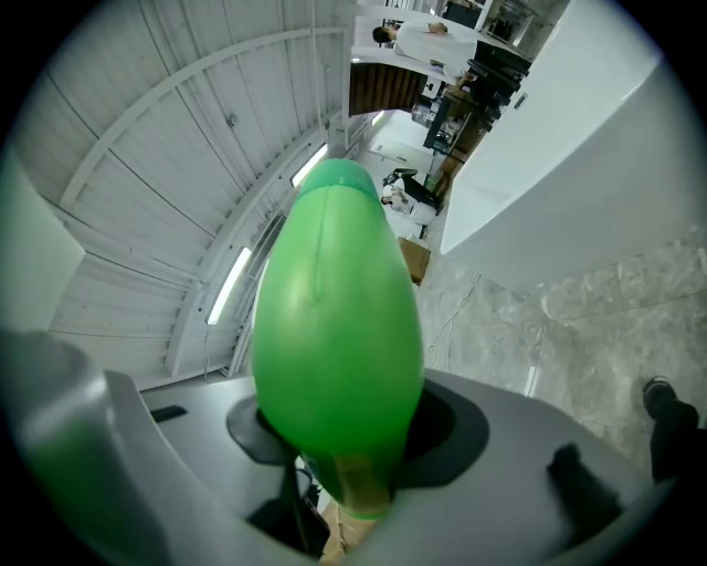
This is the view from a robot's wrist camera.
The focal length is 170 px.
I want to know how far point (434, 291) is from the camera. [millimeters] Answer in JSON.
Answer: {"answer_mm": 2130}
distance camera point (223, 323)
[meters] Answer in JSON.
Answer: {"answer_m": 2.544}
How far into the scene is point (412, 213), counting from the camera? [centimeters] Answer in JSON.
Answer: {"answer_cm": 375.0}
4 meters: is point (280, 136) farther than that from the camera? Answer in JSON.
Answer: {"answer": false}
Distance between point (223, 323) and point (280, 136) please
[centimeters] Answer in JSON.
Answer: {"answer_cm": 331.7}
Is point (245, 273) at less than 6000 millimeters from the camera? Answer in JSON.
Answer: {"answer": true}
